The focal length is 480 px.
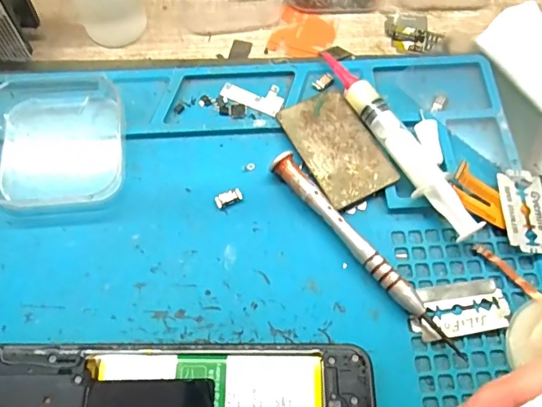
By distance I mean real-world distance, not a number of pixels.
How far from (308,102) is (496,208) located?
10.4 centimetres

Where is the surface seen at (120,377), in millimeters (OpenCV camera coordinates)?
(-59, 68, 187)

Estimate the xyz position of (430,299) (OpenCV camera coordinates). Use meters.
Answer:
(0.070, 0.042, 0.210)

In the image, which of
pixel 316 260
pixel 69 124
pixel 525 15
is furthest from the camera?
pixel 525 15

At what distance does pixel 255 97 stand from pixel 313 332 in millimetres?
125

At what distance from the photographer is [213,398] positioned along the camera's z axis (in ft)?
0.605

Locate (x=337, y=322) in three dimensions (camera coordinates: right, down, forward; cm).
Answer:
(2.9, 5.1, 20.6)

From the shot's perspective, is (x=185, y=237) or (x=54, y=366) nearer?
(x=54, y=366)

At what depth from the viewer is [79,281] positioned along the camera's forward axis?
213 mm

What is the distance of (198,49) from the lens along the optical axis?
27.3cm

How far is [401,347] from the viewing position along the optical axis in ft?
0.663

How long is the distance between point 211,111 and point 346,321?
126mm

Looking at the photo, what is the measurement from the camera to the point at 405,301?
7.97 inches

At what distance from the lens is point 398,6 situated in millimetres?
288

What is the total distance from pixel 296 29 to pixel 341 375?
0.193 meters

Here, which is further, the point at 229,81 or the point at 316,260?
the point at 229,81

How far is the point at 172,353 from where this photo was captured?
0.632 feet

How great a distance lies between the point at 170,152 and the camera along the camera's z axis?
238 millimetres

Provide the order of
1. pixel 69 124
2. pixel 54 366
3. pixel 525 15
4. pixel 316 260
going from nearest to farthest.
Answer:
1. pixel 54 366
2. pixel 316 260
3. pixel 69 124
4. pixel 525 15

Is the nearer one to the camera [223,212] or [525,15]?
[223,212]

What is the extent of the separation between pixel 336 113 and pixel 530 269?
0.382 feet

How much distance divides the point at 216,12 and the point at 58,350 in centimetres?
20.3

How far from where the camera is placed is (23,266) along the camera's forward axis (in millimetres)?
215
